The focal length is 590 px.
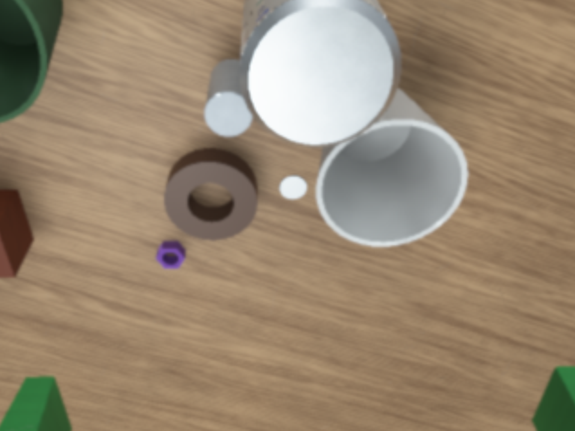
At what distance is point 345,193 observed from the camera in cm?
37.2

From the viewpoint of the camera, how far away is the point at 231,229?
1.357 ft

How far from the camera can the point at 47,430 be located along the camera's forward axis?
118 mm

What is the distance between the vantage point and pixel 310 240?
446mm

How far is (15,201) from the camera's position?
0.403 metres

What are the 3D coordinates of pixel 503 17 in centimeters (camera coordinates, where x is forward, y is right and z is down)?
(35.8, 12.4, -11.4)

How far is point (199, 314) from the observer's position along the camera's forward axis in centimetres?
48.6

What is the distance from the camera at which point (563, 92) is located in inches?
15.24

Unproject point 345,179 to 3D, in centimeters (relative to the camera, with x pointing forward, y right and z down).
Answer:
(38.3, 3.6, -2.3)

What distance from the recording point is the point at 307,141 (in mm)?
260

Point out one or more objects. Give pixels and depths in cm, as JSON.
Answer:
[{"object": "cup", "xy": [392, 179], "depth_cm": 38.7}, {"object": "can", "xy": [314, 44], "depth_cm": 23.6}, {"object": "cylinder", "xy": [226, 101], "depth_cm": 32.6}, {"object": "coin", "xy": [292, 186], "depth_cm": 41.5}, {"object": "nut", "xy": [166, 258], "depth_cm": 44.5}]
